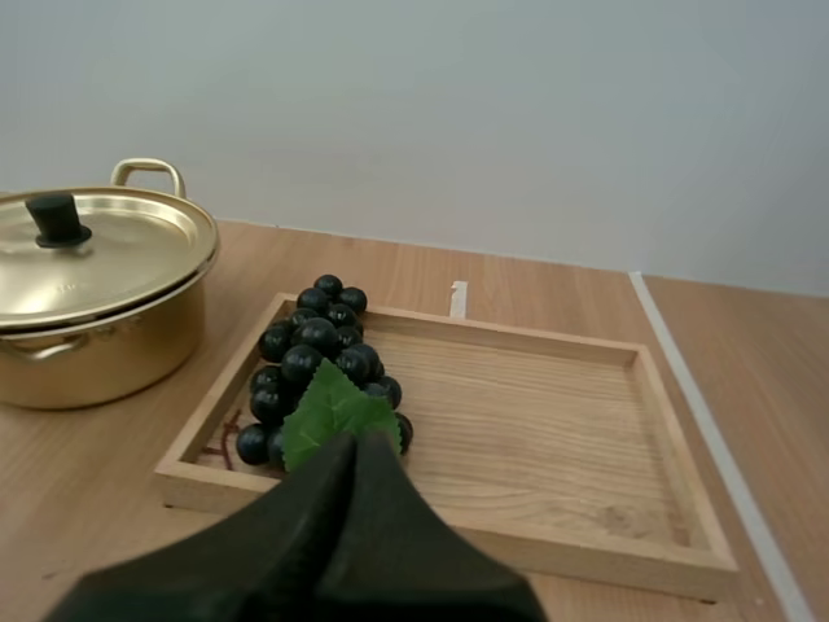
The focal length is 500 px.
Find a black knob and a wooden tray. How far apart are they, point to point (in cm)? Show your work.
Black knob: at (56, 218), depth ≈ 27.6 cm
Wooden tray: at (544, 429), depth ≈ 29.2 cm
Gap in the image plane ≈ 30.0 cm
Depth gap = 29.2 - 27.6 = 1.6 cm
Distance = √(gap in the image plane² + depth gap²) = √(30.0² + 1.6²) = 30.0 cm
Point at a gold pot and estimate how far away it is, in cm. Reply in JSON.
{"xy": [90, 301], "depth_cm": 25.4}
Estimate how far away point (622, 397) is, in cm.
32.0
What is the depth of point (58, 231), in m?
0.281
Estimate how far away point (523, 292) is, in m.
0.433
